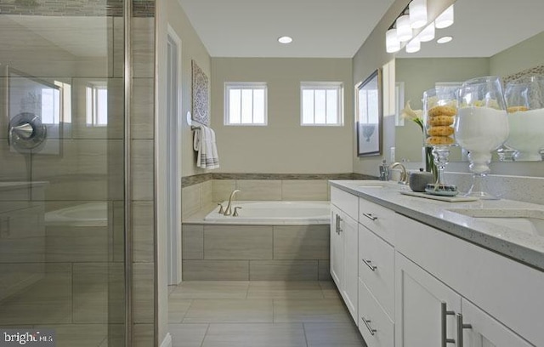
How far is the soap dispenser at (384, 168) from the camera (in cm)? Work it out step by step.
Edge pixels: (383, 159), (384, 180)
Actual span ≈ 19.2 cm
Apparent span = √((384 − 383)² + (180 − 159)²) = 21 px
Focal length ≈ 310 px
Depth = focal length × actual span ÷ apparent span = 310 × 19.2 ÷ 21 = 283.4 cm
